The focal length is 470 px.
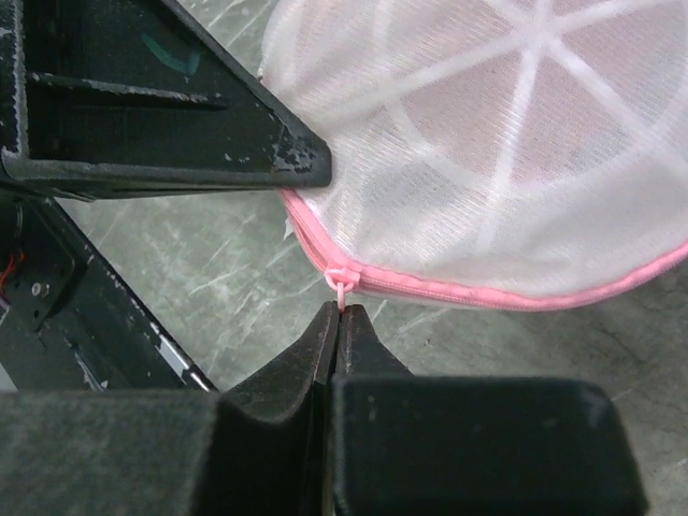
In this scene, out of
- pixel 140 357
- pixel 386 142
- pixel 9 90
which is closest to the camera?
pixel 9 90

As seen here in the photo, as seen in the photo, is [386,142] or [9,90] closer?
[9,90]

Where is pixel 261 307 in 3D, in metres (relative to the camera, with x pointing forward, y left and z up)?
(0.294, 0.051, -0.031)

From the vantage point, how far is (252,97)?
0.453 feet

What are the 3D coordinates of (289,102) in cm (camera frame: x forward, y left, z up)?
(14.5, 1.7, 4.8)

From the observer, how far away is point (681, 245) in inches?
4.94

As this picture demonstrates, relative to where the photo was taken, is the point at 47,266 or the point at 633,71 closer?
the point at 633,71

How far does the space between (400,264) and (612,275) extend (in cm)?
5.9

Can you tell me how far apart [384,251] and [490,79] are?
0.057 metres

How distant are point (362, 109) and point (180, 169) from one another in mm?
55

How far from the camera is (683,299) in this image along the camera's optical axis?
19.6 cm

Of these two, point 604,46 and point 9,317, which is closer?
point 604,46

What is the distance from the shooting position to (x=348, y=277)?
133 millimetres

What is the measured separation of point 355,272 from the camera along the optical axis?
0.134 metres

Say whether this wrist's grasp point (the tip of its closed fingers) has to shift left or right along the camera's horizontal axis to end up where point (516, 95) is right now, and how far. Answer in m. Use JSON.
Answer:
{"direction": "right", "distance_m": 0.048}

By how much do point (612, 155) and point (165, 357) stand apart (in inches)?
11.53

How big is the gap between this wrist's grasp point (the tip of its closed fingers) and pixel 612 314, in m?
0.135

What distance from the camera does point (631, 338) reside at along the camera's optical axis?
202mm

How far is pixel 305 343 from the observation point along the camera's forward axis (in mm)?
106

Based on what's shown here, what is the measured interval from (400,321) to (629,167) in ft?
0.488

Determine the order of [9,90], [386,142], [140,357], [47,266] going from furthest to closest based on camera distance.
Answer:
[47,266] > [140,357] > [386,142] > [9,90]

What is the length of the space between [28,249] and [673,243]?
1.465ft

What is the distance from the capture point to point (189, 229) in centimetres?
33.4

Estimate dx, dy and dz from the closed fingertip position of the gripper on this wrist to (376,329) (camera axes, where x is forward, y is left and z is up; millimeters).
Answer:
(107, -18, -21)

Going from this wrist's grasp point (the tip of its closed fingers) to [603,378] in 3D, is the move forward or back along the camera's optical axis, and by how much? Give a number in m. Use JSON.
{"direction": "forward", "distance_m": 0.055}

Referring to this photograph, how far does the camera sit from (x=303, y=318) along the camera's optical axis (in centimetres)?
27.9

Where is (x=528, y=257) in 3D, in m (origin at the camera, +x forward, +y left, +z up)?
(0.129, -0.052, 0.000)
